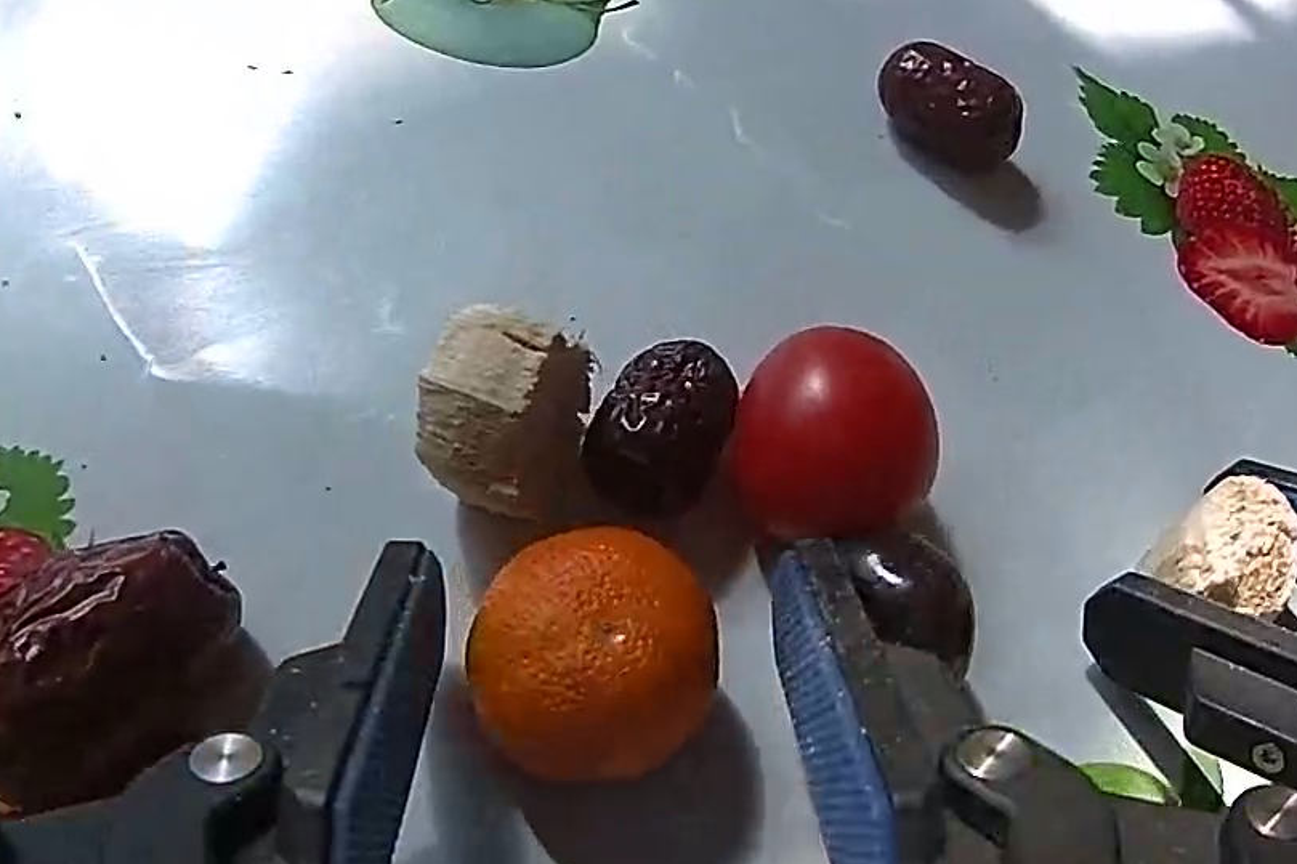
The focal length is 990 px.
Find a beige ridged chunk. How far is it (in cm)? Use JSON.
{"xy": [502, 390], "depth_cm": 12.3}
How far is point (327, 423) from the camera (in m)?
0.146
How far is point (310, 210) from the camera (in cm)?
17.1
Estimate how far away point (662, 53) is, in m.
0.206
